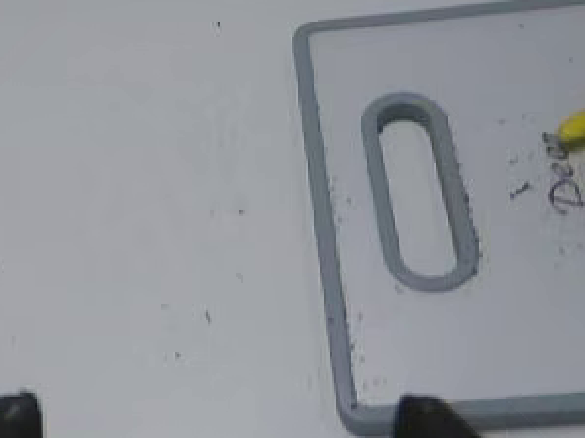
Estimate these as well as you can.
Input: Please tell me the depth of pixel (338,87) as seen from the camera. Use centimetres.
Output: About 48.7 cm.
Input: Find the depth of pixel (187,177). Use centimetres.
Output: About 46.4 cm.
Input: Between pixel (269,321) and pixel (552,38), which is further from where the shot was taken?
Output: Pixel (552,38).
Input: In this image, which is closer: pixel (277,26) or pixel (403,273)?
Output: Pixel (403,273).
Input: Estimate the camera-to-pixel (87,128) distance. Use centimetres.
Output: About 48.5 cm.
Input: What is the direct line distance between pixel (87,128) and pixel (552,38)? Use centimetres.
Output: About 23.9 cm.
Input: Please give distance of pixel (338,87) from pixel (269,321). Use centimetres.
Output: About 13.5 cm.
